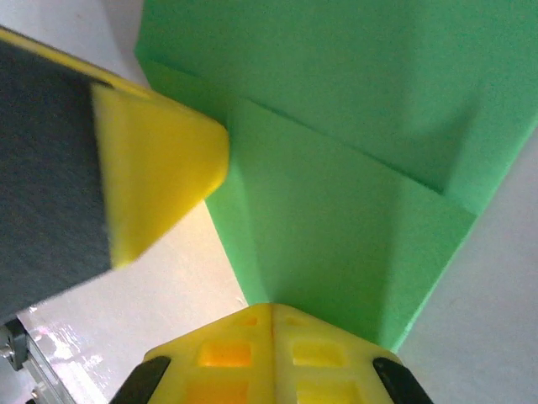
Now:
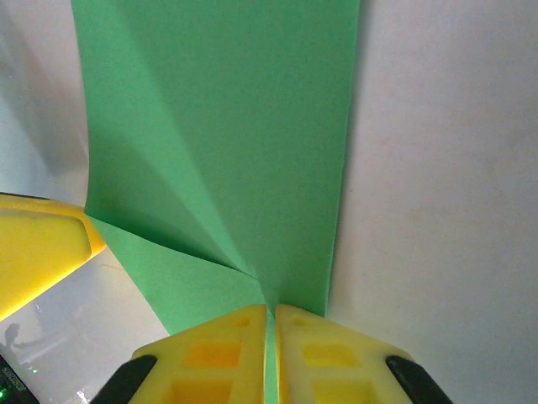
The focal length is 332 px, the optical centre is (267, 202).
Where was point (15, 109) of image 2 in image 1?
out of view
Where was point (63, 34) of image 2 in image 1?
out of view
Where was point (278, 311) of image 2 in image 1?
on the gripper
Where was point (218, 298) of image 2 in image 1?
[309, 205]
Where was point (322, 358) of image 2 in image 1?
moved
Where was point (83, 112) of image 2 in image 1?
out of view
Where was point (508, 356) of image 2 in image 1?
out of view
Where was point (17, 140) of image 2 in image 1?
out of view
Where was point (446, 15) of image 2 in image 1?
out of view
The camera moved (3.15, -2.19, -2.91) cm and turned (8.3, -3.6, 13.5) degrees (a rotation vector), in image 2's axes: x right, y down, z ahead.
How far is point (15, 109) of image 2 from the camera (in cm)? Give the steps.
In image 1: out of view, so can't triangulate
Depth ~ 15.5 cm
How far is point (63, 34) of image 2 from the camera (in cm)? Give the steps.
In image 1: out of view, so can't triangulate
Depth ~ 11.4 cm
